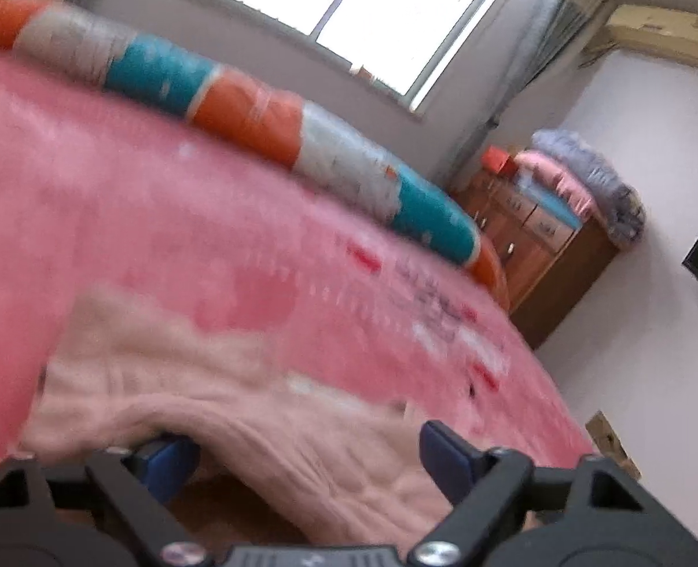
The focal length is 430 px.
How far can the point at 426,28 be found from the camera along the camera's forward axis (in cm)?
211.8

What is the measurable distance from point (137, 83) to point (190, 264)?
1.946 feet

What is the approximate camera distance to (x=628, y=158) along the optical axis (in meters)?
1.686

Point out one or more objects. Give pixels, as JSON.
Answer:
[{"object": "peach quilted garment", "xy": [222, 384]}]

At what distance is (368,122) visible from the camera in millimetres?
2186

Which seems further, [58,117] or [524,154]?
[524,154]

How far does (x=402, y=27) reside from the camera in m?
2.094

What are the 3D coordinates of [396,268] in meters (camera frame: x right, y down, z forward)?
(0.080, -0.025, 0.719)

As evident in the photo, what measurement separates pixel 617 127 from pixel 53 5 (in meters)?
2.324

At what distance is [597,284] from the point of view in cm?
163.0

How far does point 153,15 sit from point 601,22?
244.7 cm

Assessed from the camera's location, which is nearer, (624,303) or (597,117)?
(624,303)

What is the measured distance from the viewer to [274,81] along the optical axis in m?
1.987

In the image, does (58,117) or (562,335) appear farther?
(562,335)

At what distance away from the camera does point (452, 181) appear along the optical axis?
7.769ft

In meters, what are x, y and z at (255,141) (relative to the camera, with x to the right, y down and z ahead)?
(-0.184, -0.291, 0.830)

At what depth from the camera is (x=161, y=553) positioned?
2.14 inches

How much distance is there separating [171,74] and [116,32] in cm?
18.4
